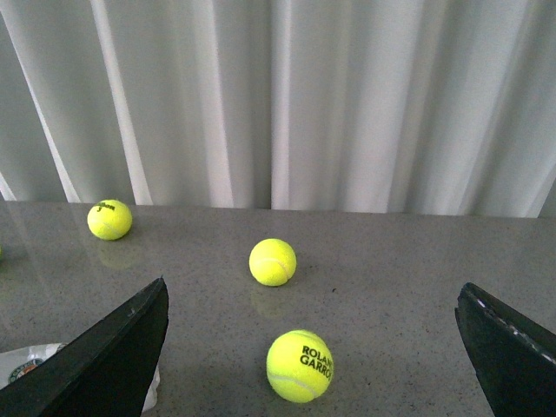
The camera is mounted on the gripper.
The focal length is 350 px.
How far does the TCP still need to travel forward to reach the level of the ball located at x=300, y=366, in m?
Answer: That'd be 0.136 metres.
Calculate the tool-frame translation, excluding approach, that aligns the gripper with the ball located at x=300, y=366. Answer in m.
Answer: You'd move 0.012 metres right and 0.223 metres down.
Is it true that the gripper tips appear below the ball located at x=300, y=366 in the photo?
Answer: No.
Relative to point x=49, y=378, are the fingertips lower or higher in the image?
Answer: In the image, the fingertips appear higher than point x=49, y=378.
